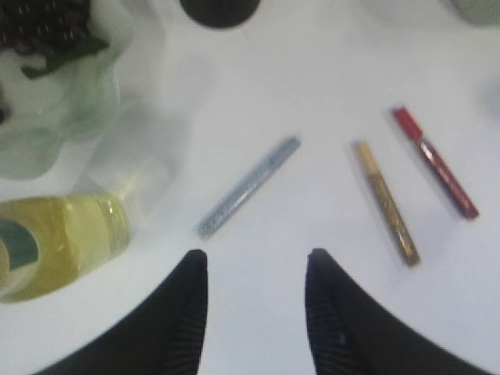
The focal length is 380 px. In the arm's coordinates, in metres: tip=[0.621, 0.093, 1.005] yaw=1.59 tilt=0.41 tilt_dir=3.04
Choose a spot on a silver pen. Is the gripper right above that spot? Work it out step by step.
Silver pen: pixel (248, 187)
Going straight down, the gripper lands at: (240, 217)
Offset right in the picture ≈ 0.008 m
Offset up in the picture ≈ 0.028 m
Picture right, in the arm's axes = (cos(yaw), sin(yaw)) = (cos(1.59), sin(1.59)) = (-0.019, 1.000)
Picture up, in the arm's axes = (-sin(yaw), cos(yaw)) = (-1.000, -0.019)
Move = offset right · picture right + offset up · picture up = 0.008 · (-0.019, 1.000) + 0.028 · (-1.000, -0.019) = (-0.028, 0.007) m
Target = tip + move = (0.621, 0.093) + (-0.028, 0.007) = (0.593, 0.100) m
Length of the move = √((-0.028)² + 0.007²) = 0.029 m
Lined up (within 0.02 m)? 0.029 ≥ 0.02, so no
